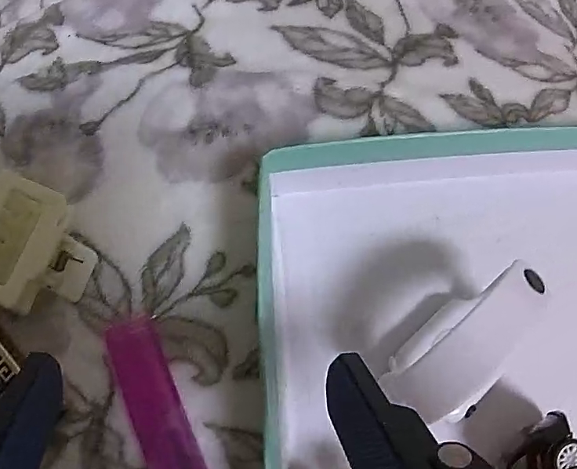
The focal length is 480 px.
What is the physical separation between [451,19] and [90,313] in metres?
0.233

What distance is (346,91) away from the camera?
0.211 metres

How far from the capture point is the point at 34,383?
0.090m

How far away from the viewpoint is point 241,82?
214mm

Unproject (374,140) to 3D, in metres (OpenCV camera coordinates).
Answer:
(0.032, -0.033, 0.170)

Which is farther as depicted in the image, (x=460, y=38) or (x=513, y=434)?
(x=460, y=38)

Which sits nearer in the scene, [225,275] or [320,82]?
[225,275]

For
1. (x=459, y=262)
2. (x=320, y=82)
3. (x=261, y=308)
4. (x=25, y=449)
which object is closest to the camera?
(x=25, y=449)

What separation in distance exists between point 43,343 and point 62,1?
0.198 metres

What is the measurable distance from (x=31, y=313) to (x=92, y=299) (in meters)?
0.028

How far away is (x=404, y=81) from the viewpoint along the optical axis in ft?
0.711

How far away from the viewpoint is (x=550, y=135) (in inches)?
6.93

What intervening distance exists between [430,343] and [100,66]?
0.657 ft

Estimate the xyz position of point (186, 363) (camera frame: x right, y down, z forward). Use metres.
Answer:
(-0.036, 0.048, 0.170)

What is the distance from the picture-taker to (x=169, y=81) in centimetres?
21.7

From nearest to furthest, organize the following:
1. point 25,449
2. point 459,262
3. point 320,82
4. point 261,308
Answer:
point 25,449 < point 261,308 < point 459,262 < point 320,82

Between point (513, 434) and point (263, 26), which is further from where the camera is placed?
point (263, 26)

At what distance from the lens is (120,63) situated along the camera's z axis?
0.731ft

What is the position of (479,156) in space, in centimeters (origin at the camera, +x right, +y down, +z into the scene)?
(7.9, -3.1, 18.6)

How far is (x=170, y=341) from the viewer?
0.173 meters

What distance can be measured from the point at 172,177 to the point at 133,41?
8.7cm

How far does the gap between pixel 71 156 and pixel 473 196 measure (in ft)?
0.588

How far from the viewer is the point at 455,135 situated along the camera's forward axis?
0.561 feet
